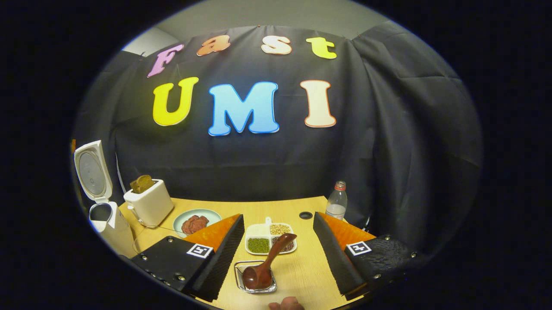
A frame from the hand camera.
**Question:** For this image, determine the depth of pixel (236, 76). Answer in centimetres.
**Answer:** Its depth is about 58.0 cm.

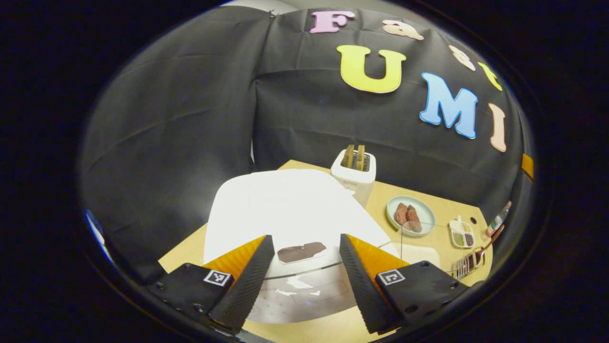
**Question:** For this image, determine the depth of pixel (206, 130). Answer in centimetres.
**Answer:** Its depth is about 64.6 cm.

